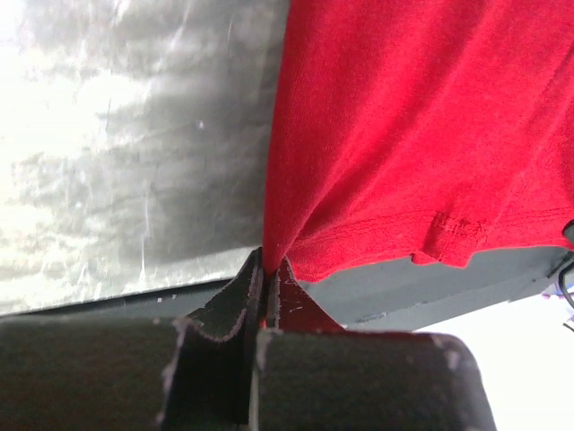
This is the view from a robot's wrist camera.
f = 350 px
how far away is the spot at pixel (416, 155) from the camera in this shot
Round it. 15 cm.
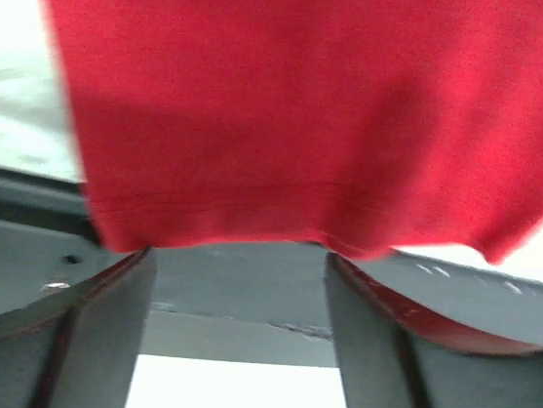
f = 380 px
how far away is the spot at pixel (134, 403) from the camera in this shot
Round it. 27 cm.
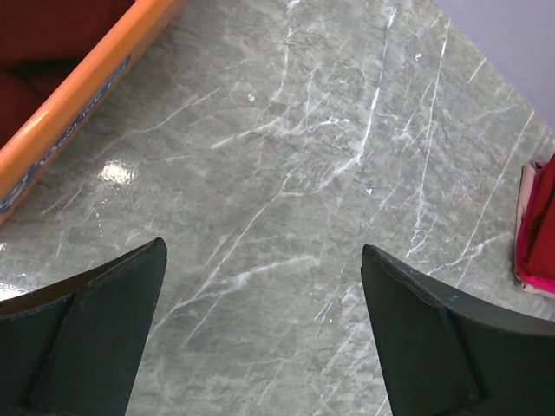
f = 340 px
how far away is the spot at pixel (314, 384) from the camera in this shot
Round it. 37 cm.
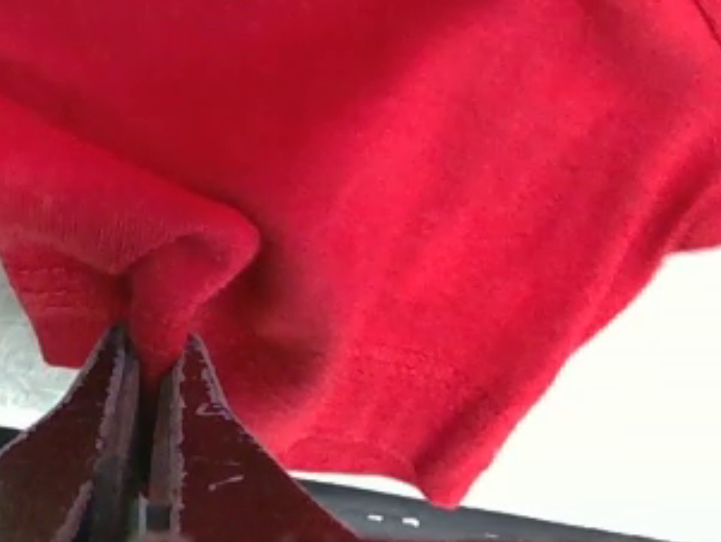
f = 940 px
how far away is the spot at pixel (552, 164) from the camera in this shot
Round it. 19 cm.
